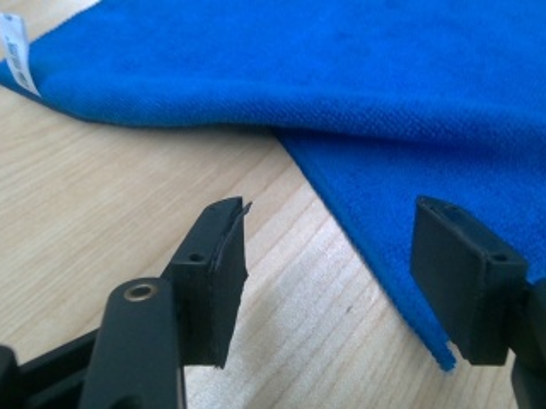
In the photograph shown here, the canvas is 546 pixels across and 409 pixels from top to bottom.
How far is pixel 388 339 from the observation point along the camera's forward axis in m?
0.117

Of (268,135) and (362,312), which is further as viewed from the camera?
(268,135)

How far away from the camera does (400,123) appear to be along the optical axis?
0.142m

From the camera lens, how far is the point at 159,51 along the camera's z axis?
20.4 centimetres

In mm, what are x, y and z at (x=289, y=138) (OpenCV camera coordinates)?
(7, -29, 163)

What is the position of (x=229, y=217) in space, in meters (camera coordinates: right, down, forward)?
(-0.010, 0.003, 0.090)

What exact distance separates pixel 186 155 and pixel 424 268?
0.112m

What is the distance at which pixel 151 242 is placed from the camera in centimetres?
14.5

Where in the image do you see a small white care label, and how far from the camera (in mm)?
(14, 51), 180 mm

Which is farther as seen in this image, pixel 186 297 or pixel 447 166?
pixel 447 166

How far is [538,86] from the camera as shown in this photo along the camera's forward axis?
6.55 inches

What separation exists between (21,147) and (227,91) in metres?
0.103

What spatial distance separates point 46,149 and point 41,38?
88 millimetres

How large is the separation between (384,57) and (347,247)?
10.8cm

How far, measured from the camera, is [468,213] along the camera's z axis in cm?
8.6

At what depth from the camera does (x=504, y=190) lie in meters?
0.138

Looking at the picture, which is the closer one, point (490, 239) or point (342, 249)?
point (490, 239)

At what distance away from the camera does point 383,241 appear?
0.133 meters
